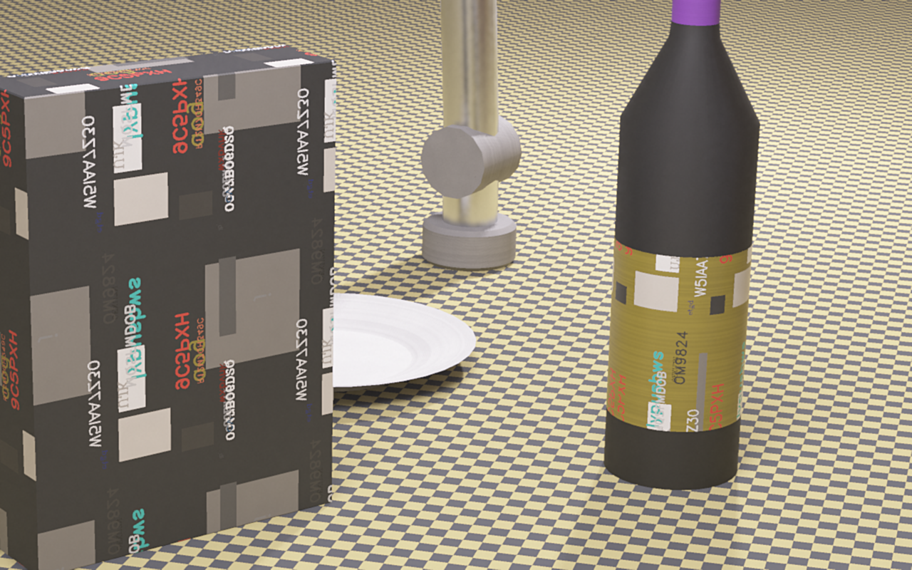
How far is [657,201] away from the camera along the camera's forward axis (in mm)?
1398

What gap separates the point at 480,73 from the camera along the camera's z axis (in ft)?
6.153

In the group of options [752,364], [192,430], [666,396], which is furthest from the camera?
[752,364]

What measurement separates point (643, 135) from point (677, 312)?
0.113 metres

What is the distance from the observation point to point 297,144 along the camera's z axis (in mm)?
1330

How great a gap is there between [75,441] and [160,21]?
175.5 cm

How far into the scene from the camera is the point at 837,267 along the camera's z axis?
6.389 feet

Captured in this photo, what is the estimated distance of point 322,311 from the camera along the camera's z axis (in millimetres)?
1372

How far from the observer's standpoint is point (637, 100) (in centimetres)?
140.7

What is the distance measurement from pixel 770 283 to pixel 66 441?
786 millimetres

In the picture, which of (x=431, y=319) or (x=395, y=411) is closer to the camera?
(x=395, y=411)

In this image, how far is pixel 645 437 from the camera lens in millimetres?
1443

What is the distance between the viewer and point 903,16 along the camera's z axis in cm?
315.9

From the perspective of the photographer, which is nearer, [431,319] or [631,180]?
[631,180]

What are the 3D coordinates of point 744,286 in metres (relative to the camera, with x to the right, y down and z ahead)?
(0.183, 0.001, 1.432)

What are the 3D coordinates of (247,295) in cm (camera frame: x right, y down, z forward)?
(-12.3, 0.6, 133.5)

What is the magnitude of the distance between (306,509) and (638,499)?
211mm
